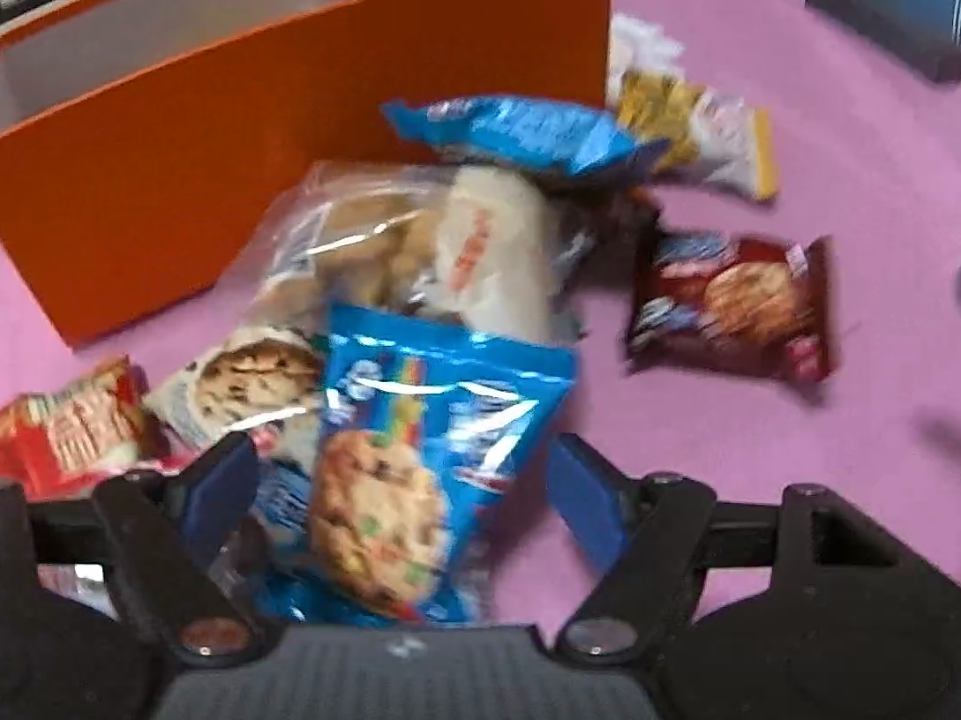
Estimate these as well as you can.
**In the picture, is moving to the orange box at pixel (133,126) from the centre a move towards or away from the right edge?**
away from

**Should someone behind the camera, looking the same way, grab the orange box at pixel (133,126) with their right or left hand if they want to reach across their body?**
right

